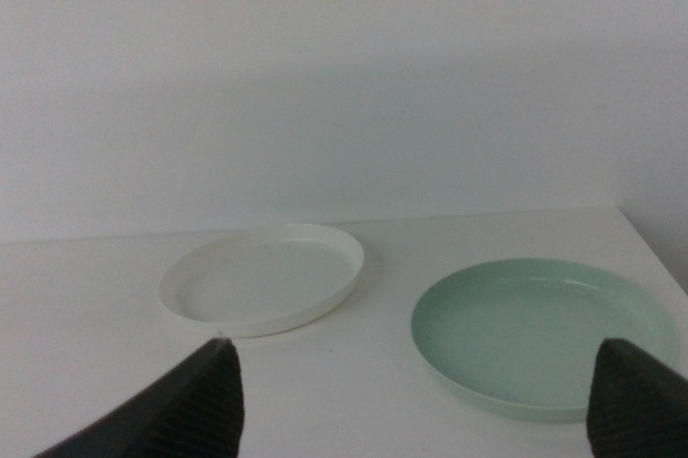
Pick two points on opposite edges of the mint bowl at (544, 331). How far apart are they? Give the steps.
Physical size: about 18.1 cm
Edge pixels: (412, 327), (677, 353)
Apparent size = sqrt((677 - 412)^2 + (353 - 327)^2) = 266 px
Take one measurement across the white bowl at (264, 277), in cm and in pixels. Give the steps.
Physical size: about 18.4 cm
Edge pixels: (160, 300), (366, 263)
Apparent size = sqrt((366 - 160)^2 + (300 - 263)^2) = 209 px
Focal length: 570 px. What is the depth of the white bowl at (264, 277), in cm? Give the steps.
Distance from the camera = focal length * physical size / apparent size = 570 * 18.4 / 209 = 50.2 cm
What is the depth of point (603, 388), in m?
0.112
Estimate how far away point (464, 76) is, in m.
0.577
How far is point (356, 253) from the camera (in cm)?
55.3
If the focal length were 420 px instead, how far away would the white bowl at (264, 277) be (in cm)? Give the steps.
Distance from the camera = focal length * physical size / apparent size = 420 * 18.4 / 209 = 37.0 cm
